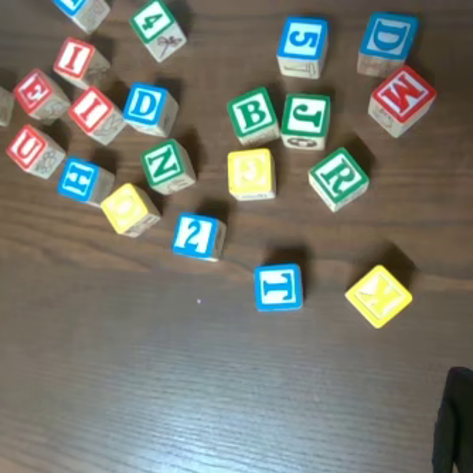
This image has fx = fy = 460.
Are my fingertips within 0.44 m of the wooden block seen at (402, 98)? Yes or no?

Yes.

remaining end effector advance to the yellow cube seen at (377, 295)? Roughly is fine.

0.19 m.

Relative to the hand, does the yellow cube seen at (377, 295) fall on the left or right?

Right.

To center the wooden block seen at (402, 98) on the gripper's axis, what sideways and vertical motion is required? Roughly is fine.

0.14 m right and 0.04 m up.

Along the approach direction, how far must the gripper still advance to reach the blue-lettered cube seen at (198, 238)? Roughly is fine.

0.23 m.

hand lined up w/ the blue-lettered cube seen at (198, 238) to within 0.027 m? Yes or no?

No.

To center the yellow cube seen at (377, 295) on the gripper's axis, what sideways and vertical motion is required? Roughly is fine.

0.12 m right and 0.08 m down.

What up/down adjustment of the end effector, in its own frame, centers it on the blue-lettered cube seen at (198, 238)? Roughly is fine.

0.06 m down.

